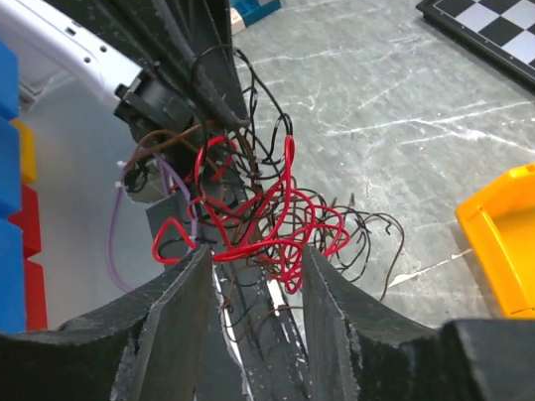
I need to line up with the yellow bin at [521, 222]. How far sideways? Roughly is fine. I'd say 25 centimeters right.
Distance from the jaw tips to the yellow bin at [521, 222] along the approach axis? Roughly is fine. Around 15 centimeters forward.
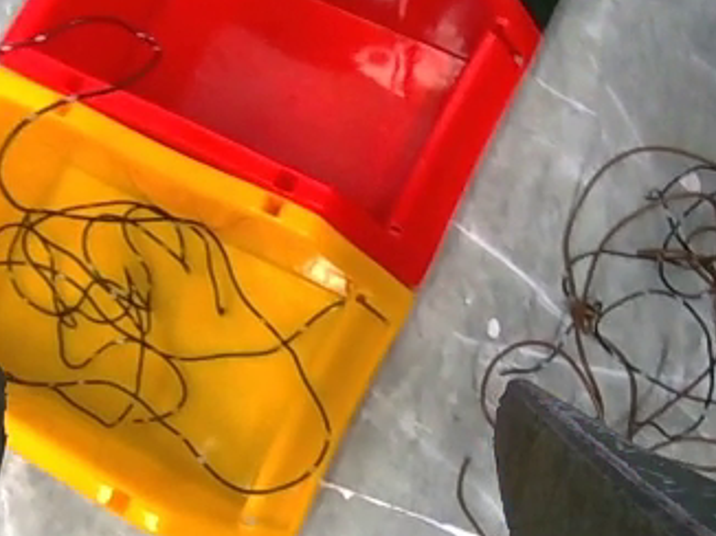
I need to line up with the yellow bin at [189, 337]. How far sideways? Roughly is fine. I'd say 4 centimeters left.
Distance from the jaw tips to the yellow bin at [189, 337] along the approach axis? Roughly is fine. Around 14 centimeters forward.
